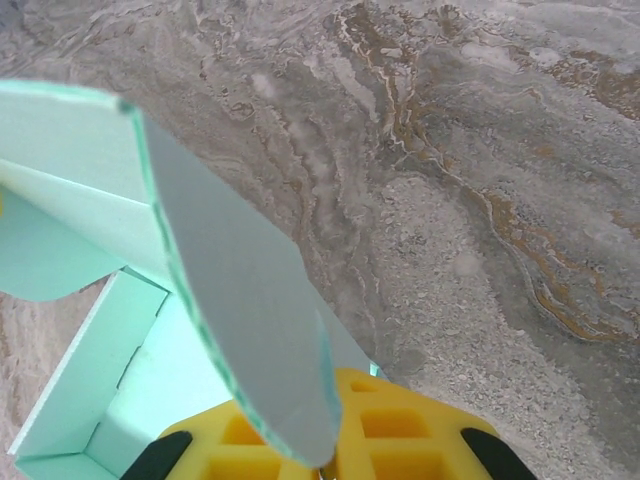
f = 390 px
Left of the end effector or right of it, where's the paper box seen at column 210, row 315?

left

